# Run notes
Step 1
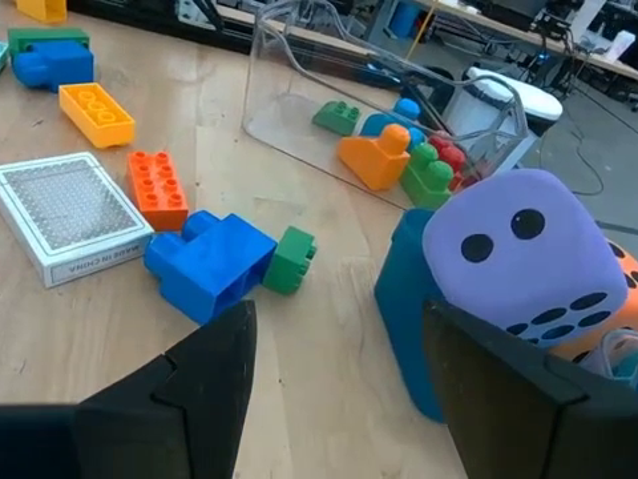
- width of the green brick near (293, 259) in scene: 23 mm.
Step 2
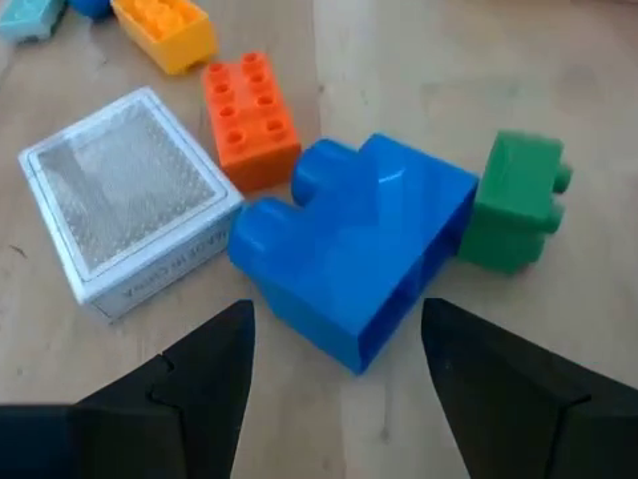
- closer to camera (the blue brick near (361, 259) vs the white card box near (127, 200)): The blue brick.
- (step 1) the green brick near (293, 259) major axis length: 44 mm.
